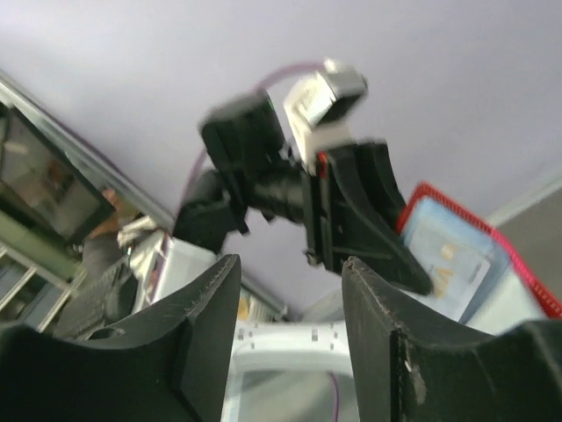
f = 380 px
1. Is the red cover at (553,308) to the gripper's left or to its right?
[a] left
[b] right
b
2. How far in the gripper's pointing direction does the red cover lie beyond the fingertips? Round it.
0.01 m.
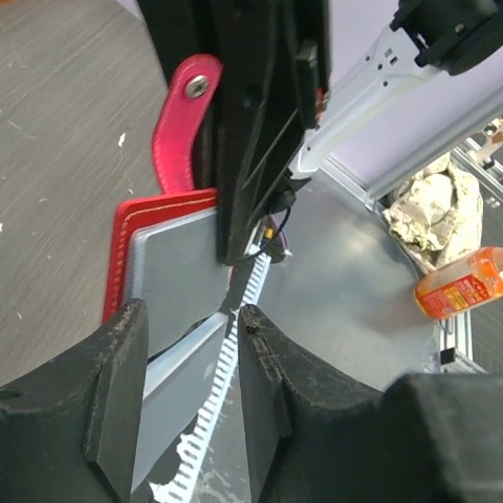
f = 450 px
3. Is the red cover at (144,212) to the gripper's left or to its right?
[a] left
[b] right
a
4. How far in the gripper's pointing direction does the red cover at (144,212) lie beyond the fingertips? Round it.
0.03 m.
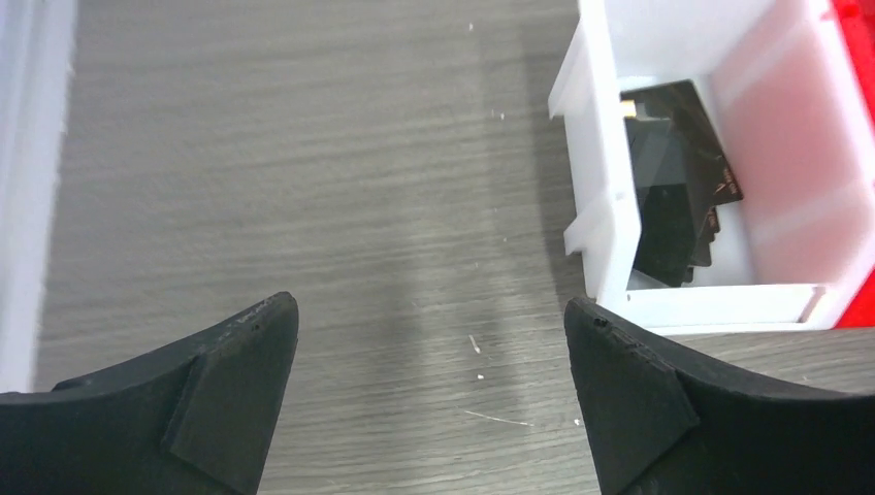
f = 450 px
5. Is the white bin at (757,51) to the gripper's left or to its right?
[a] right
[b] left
a
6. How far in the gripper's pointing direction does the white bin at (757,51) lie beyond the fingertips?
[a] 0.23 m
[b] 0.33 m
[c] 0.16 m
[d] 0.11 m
c
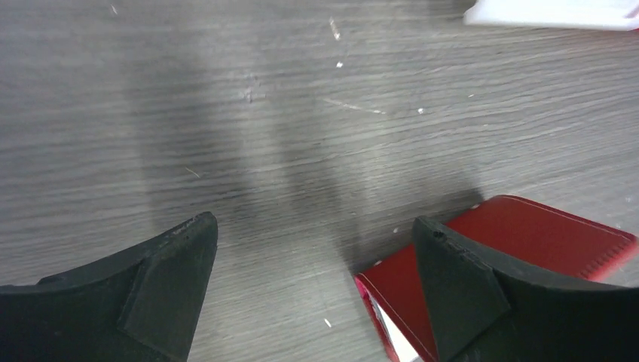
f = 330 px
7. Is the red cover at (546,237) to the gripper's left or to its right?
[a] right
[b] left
a
